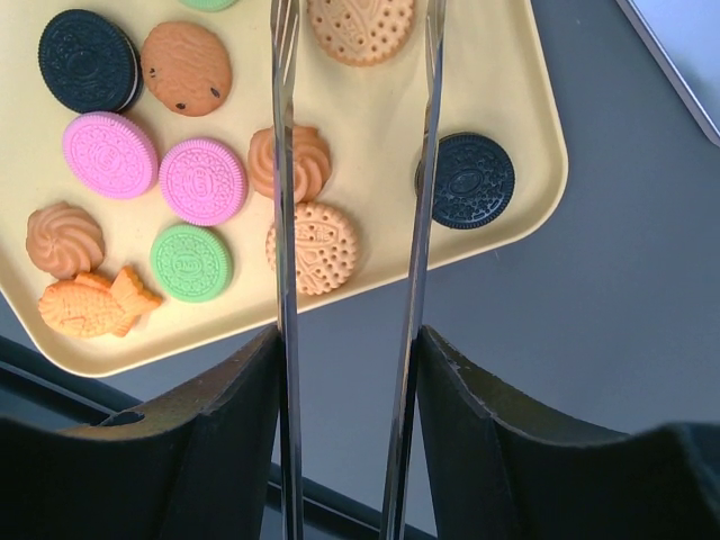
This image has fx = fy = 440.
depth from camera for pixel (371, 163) 0.223 meters
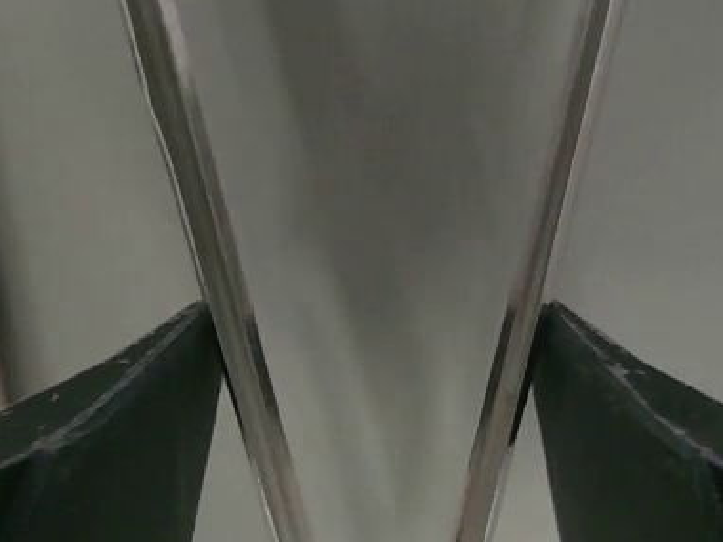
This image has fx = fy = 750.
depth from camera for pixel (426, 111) 0.152 meters
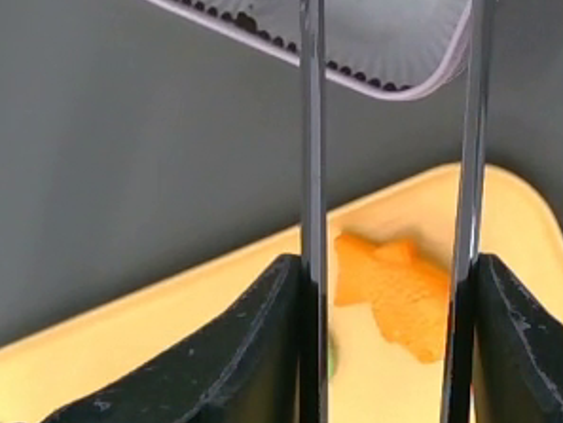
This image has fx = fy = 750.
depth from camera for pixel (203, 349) 0.098 meters
